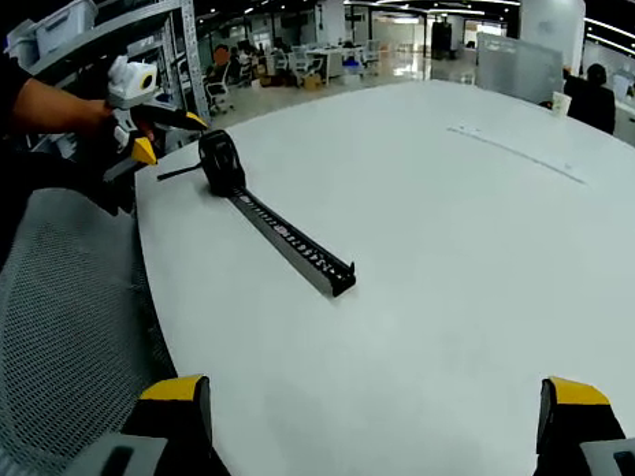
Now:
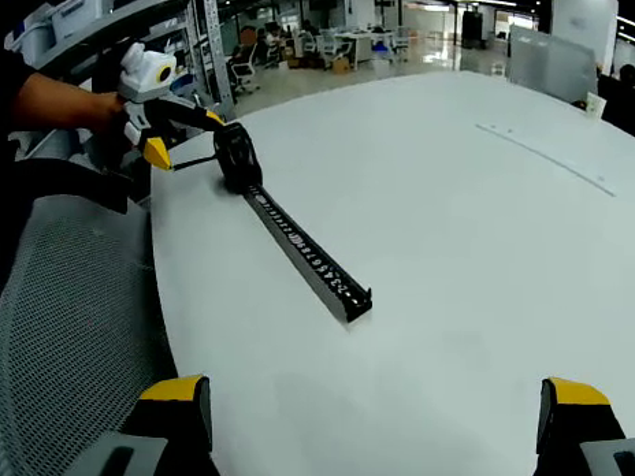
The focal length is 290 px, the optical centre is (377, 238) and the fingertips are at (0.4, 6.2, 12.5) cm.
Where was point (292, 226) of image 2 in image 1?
[276, 219]
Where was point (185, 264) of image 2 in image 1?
[174, 263]
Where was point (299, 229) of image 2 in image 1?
[283, 221]
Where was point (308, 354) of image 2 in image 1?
[298, 329]
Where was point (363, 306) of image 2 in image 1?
[347, 281]
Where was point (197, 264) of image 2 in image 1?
[187, 260]
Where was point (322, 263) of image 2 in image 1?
[307, 248]
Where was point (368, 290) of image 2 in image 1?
[351, 265]
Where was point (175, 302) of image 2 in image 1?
[167, 298]
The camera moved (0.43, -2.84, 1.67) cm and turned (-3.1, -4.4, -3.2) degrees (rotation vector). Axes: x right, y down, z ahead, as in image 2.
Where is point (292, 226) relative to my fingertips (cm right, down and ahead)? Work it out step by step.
Same point in image 1: (276, 219)
Lens distortion: small
Corrected for the turn = (276, 219) rotated by (3.1, 4.4, 3.2) degrees = (302, 199)
Disparity in y = 199 - 226 = -27 px
Pixels from centre = 199 - 238 = -39 px
Depth = (focal length · move down - pixels from centre · move ahead) / disparity = (290 · (-2.84) - (-39) · 1.67) / (-27) = (-823.6 - (-65.13)) / (-27) = -758.47 / (-27) = 28.1 cm
Right of the camera ≈ -8.5 cm
Down from the camera ≈ -1.2 cm
Offset = (right, down, depth) - fingertips = (-8.5, -1.2, 28.1) - (0.4, 6.2, 12.5) = (-8.9, -7.4, 15.6) cm
Between the fingers? no
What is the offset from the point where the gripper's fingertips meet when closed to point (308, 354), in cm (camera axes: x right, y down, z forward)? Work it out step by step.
Same point in image 1: (298, 329)
Lens distortion: too large to triangulate
Depth by eye ≈ 19.7 cm
Right of the camera ≈ -5.0 cm
Down from the camera ≈ 8.6 cm
Offset = (right, down, depth) - fingertips = (-5.0, 8.6, 19.7) - (0.4, 6.2, 12.5) = (-5.4, 2.4, 7.2) cm
Between the fingers? no
